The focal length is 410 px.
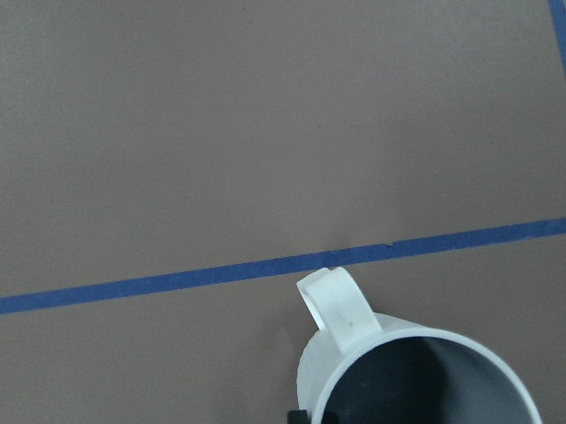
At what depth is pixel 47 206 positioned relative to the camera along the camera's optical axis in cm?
25.2

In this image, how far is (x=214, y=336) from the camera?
0.799ft

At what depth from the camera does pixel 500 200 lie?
25.1cm

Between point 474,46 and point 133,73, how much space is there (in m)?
0.217

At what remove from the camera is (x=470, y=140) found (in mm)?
255

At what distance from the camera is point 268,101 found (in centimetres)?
25.8

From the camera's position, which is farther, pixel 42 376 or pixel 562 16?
pixel 562 16

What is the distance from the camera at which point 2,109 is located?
0.258 metres

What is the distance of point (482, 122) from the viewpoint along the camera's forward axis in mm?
256

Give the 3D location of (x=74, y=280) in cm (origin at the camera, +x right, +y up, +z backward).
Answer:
(-12.6, -4.0, -24.7)

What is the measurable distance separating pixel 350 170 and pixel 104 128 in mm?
155

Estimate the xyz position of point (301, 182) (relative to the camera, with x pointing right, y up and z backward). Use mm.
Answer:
(11, 20, -252)

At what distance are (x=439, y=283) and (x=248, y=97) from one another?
6.43 inches

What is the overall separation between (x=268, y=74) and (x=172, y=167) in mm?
84

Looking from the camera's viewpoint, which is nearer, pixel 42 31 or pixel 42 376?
pixel 42 376

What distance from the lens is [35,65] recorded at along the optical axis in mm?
261

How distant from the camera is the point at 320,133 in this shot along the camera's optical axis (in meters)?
0.255

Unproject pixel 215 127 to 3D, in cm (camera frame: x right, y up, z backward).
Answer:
(-4.2, 5.4, -25.6)

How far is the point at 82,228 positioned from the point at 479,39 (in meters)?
0.275

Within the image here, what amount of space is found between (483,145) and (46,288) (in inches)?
11.03
